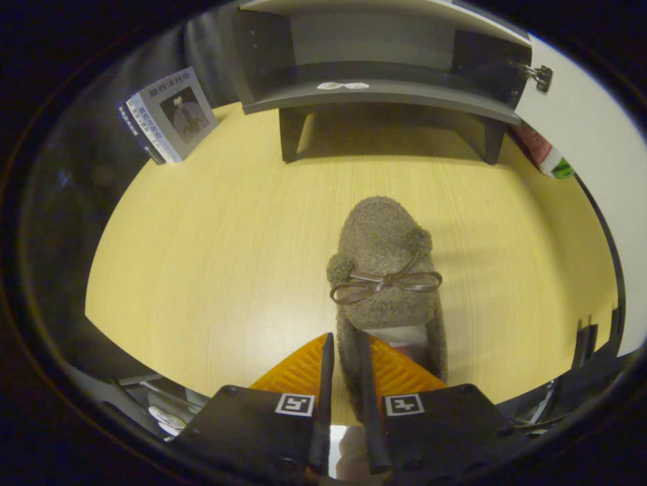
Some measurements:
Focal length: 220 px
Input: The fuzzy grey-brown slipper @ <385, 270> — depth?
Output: I'd estimate 14 centimeters.
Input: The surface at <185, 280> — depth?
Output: I'd estimate 23 centimeters.
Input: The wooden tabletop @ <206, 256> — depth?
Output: I'd estimate 24 centimeters.
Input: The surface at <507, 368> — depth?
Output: I'd estimate 13 centimeters.
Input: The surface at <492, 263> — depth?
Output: I'd estimate 19 centimeters.
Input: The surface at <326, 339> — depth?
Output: I'd estimate 13 centimeters.
